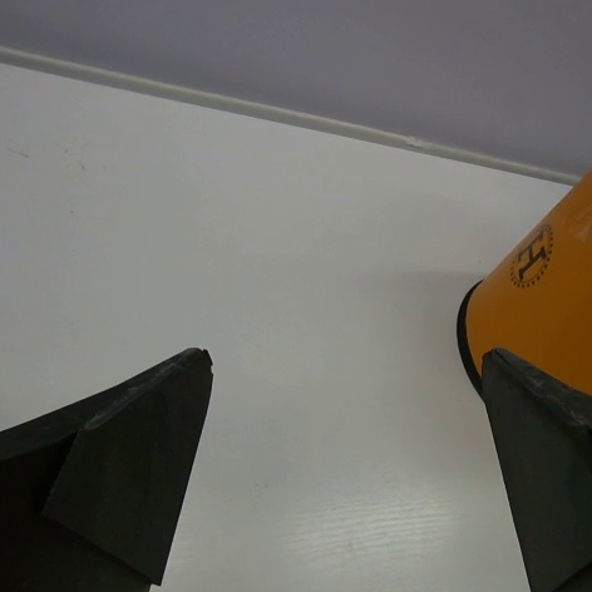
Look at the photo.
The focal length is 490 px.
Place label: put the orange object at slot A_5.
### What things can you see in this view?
An orange object, two dark gripper fingers, a white surface

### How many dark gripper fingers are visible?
Two

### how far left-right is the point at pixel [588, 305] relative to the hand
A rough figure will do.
right 19 cm

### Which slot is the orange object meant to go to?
A_5

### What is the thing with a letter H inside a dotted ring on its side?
It is a rounded orange object with a black rim, possibly a cup or container.

